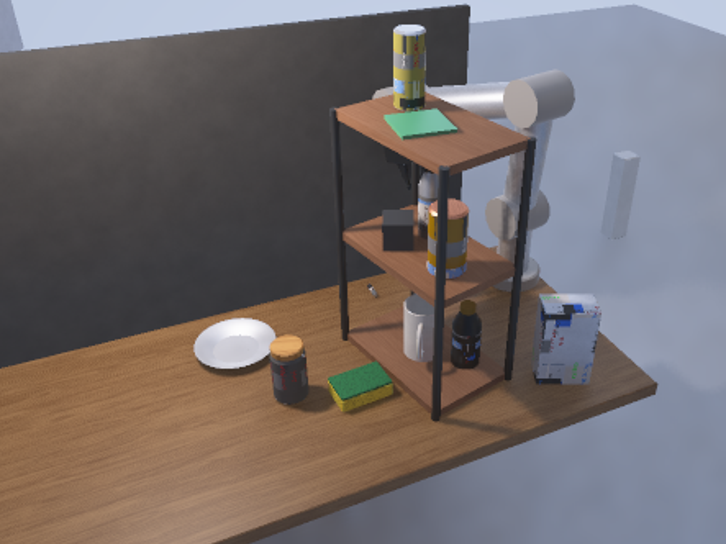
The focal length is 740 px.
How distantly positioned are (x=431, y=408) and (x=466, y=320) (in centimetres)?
17.3

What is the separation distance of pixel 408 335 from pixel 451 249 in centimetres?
26.5

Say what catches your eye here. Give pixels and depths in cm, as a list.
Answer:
- cube (397, 230): 128.5 cm
- plate (235, 343): 150.9 cm
- can (454, 238): 118.4 cm

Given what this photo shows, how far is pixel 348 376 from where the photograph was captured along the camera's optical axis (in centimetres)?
136.9

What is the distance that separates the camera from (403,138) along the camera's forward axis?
3.717 feet

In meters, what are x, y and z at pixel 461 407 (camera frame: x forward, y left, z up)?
(1.337, -0.178, -0.245)

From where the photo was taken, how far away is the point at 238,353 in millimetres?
1482

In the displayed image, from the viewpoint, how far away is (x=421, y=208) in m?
1.316

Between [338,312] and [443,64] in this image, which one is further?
[443,64]

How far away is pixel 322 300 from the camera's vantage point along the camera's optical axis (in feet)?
5.347

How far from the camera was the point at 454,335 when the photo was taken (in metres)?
1.370

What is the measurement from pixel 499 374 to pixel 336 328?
0.358 m

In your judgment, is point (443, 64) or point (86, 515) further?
point (443, 64)

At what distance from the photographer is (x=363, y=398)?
52.78 inches

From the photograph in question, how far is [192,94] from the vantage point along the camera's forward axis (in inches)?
62.51

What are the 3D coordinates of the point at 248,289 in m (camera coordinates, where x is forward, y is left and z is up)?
(1.889, 0.287, -0.043)

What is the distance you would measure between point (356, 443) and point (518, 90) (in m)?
0.718
